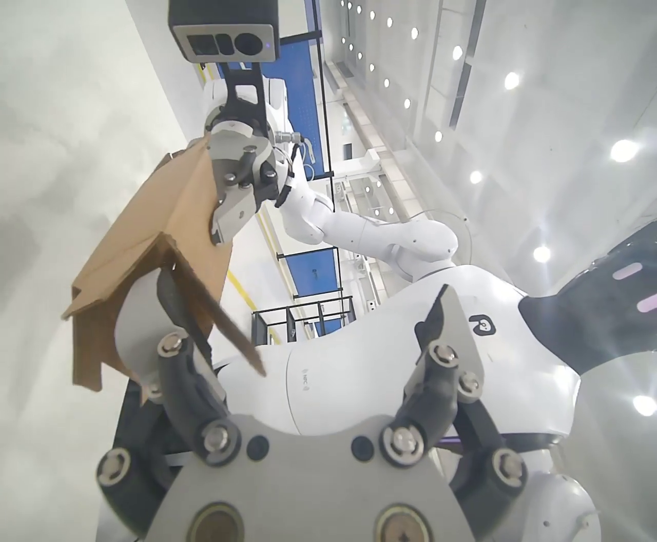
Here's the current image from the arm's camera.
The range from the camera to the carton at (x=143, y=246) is 98 mm.
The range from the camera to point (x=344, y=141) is 5933 mm.
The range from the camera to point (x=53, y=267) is 228 mm.
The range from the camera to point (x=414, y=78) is 4675 mm.
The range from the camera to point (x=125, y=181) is 349 mm.
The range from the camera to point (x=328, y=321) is 3585 mm.
